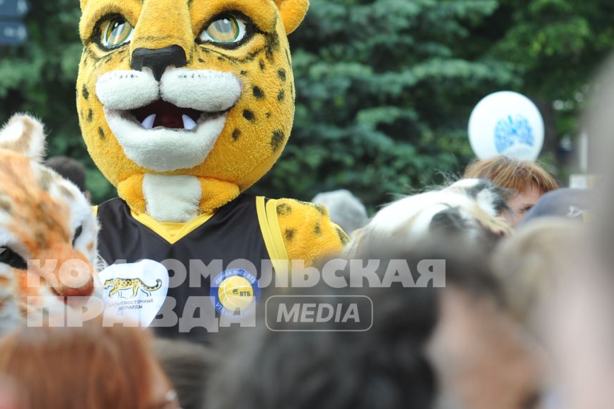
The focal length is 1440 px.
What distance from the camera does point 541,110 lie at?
21288 mm

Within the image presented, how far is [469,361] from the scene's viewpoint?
1845 millimetres

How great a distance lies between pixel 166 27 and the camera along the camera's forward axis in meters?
6.15

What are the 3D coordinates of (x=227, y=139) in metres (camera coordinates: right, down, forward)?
(-0.33, -0.27, 6.05)

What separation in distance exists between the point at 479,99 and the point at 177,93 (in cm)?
1117

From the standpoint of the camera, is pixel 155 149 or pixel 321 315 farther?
pixel 155 149

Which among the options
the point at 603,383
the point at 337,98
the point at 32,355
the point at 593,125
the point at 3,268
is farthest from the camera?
the point at 337,98

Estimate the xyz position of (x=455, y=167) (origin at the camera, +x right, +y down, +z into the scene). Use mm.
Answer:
(1492, -367, 14908)

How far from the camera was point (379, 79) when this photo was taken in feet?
48.1

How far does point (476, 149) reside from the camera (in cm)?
972

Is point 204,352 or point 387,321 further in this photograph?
point 204,352

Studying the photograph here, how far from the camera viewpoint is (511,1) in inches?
814

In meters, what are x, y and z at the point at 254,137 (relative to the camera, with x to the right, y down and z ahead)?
(-0.22, -0.28, 6.13)

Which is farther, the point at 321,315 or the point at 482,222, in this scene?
the point at 482,222

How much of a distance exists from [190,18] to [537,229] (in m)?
4.15

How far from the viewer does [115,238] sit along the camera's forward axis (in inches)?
225

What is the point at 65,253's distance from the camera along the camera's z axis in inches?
128

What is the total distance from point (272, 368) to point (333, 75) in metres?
12.6

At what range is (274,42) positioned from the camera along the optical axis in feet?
21.2

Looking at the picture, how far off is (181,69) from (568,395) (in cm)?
534

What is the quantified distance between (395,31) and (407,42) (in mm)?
184

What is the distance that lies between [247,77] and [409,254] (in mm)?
4316

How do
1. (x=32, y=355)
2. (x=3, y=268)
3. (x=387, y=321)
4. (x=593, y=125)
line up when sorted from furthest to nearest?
1. (x=3, y=268)
2. (x=32, y=355)
3. (x=387, y=321)
4. (x=593, y=125)
